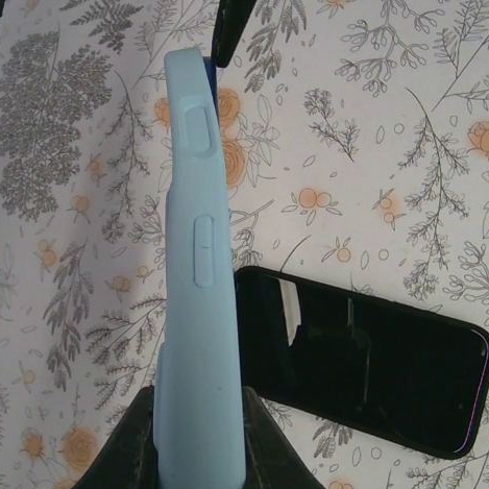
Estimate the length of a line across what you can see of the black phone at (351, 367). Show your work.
Physical span ≈ 7.5 cm
Edges: (337, 422), (371, 297)
Span in the image = √((371 - 337)² + (422 - 297)²) = 130 px
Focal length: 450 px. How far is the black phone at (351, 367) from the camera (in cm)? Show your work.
Depth = focal length × physical span / span in the image = 450 × 7.5 / 130 = 26.0 cm
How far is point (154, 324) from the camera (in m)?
0.309
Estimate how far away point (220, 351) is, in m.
0.073
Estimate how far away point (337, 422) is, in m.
0.262
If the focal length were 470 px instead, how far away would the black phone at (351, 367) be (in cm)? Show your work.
Depth = focal length × physical span / span in the image = 470 × 7.5 / 130 = 27.1 cm
